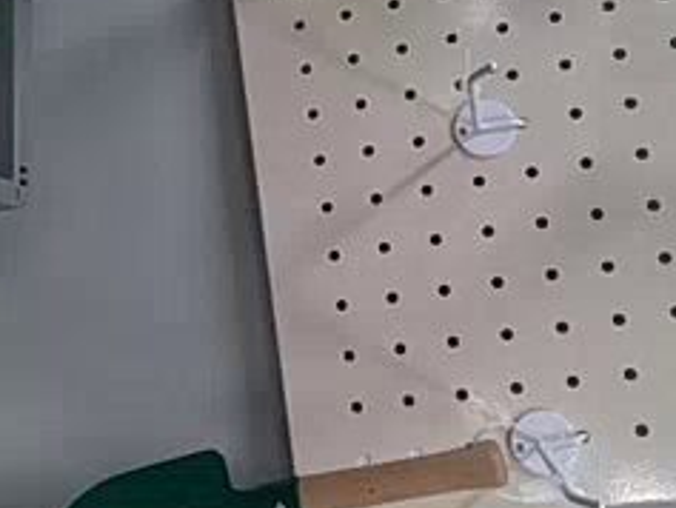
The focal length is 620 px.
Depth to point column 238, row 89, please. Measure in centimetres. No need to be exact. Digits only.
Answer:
41
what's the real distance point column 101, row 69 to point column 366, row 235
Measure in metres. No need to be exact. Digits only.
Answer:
0.23
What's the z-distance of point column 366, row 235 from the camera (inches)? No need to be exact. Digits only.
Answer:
14
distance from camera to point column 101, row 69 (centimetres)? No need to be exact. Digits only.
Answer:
42
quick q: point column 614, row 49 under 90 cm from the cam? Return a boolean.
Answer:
true
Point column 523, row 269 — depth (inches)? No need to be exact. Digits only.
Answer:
14
